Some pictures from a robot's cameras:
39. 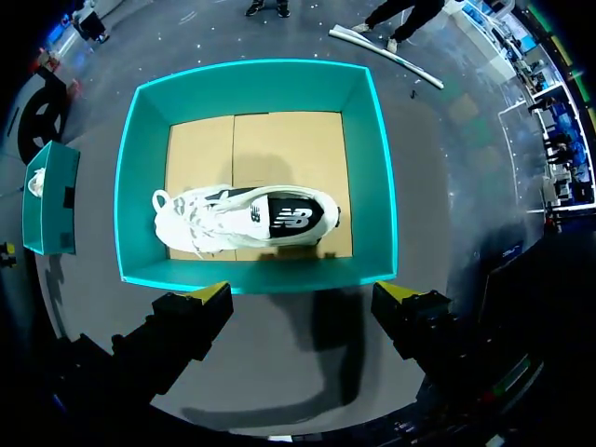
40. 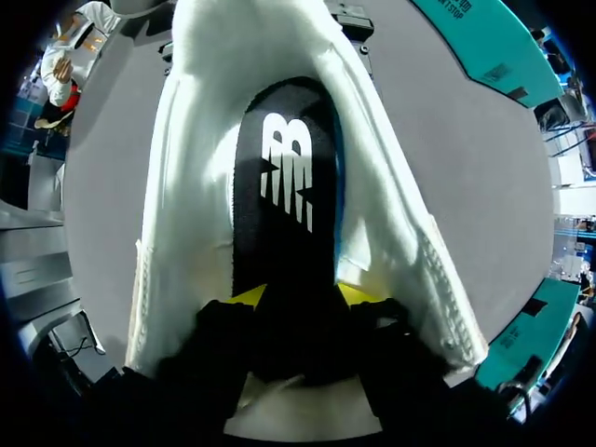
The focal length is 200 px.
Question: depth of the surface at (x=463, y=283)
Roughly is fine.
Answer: 142 millimeters.

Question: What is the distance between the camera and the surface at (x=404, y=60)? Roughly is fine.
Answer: 139 millimeters.

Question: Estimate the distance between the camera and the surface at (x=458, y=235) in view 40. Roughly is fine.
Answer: 141 millimeters.

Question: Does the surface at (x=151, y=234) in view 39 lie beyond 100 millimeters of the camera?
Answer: Yes.

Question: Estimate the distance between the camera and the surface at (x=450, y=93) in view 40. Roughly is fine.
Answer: 141 millimeters.

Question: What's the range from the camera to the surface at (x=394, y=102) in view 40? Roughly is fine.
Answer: 138 millimeters.

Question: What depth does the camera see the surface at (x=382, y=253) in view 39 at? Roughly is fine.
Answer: 244 millimeters.

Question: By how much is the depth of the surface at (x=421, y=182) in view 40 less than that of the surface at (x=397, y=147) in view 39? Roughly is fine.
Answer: 244 millimeters.

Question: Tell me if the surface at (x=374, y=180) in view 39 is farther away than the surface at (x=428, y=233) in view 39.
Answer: No.

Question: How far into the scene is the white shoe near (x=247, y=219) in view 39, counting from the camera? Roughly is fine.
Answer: 238 millimeters.

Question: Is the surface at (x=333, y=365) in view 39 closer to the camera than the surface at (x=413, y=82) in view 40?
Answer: No.

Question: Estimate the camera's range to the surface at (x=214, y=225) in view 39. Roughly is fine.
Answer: 244 millimeters.

